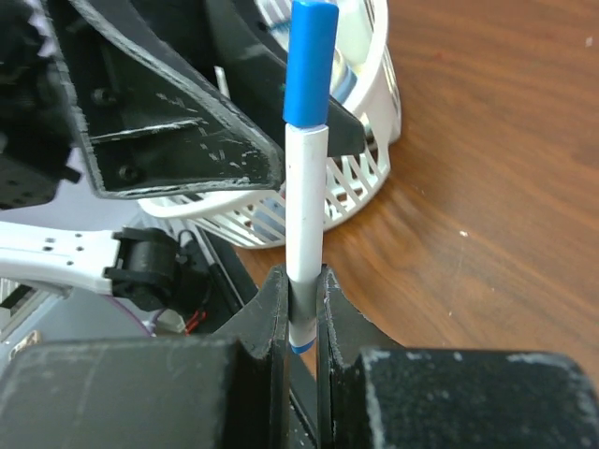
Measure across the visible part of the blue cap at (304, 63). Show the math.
Actual span ≈ 1.2 cm
Edges: (287, 62), (332, 66)
Apparent span = √((332 − 287)² + (66 − 62)²) = 45 px
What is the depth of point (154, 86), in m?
0.13
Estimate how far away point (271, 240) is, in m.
0.48
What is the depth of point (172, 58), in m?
0.12
